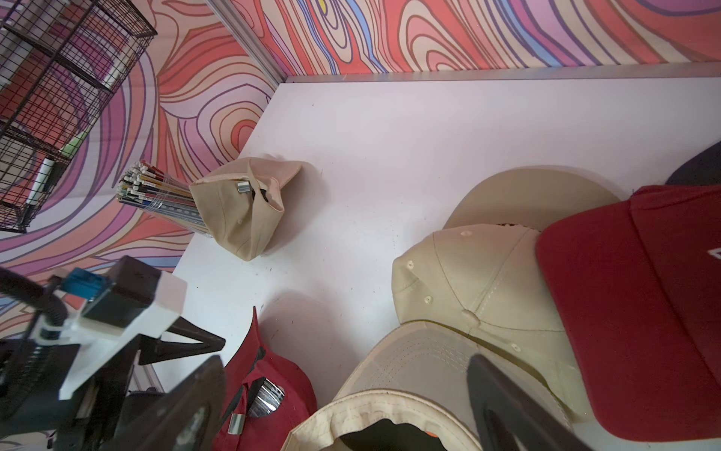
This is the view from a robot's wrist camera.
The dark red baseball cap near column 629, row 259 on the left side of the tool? No.
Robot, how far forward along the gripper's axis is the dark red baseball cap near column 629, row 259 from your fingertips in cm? 10.3 centimetres.
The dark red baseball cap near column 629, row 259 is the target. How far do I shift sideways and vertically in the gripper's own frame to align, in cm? Right 21.7 centimetres / down 2.1 centimetres.
